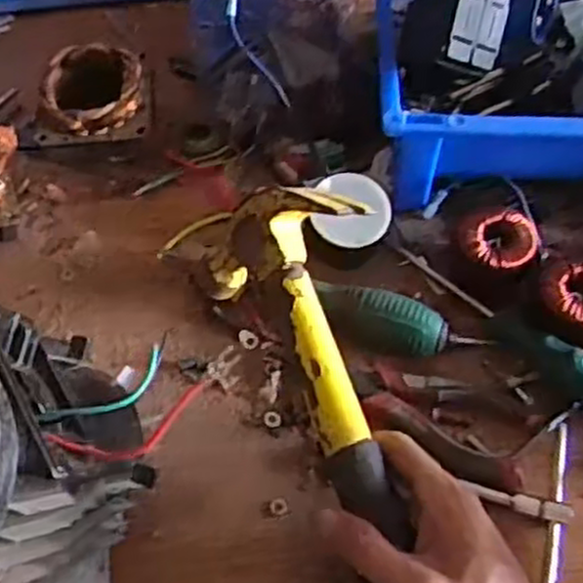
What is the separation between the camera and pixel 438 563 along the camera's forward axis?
0.355 m

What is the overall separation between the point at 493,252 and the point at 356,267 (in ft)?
0.308

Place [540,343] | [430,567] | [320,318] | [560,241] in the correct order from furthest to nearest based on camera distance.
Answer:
[560,241] → [540,343] → [320,318] → [430,567]

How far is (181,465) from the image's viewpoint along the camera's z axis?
44.7 centimetres

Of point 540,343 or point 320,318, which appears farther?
point 540,343

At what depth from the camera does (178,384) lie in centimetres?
47.5

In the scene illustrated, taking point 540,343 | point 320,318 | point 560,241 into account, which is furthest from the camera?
point 560,241

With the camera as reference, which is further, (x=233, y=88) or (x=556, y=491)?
(x=233, y=88)

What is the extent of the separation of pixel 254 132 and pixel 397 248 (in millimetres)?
148

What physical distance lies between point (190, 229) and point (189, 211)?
4.2 cm

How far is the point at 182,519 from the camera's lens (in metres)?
0.434

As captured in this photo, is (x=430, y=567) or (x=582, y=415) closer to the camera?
(x=430, y=567)

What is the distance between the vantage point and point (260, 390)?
47.2 cm

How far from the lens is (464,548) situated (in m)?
0.353

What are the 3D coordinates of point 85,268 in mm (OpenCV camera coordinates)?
(-142, -16, 532)

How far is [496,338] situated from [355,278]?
0.332 ft

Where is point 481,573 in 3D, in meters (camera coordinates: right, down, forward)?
(0.082, 0.122, 0.347)

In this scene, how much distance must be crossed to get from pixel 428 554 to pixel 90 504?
0.152 metres

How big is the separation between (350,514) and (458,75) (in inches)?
11.42

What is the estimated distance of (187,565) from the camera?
1.391 ft

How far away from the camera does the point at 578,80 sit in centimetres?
50.6

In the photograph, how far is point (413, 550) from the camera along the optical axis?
1.198ft

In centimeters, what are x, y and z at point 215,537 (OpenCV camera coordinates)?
(-4.2, 13.3, 43.0)
